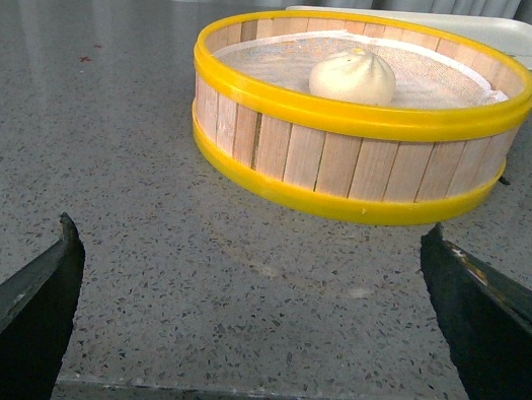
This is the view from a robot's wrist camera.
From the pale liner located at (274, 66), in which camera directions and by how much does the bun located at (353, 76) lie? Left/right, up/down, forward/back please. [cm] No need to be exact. Right by 4 centimeters, down by 3 centimeters, back by 9 centimeters
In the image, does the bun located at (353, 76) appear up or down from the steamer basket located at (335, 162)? Up
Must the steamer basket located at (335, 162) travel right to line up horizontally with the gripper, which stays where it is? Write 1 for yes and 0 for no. 0
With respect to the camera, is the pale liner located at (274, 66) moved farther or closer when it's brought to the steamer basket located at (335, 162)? Closer
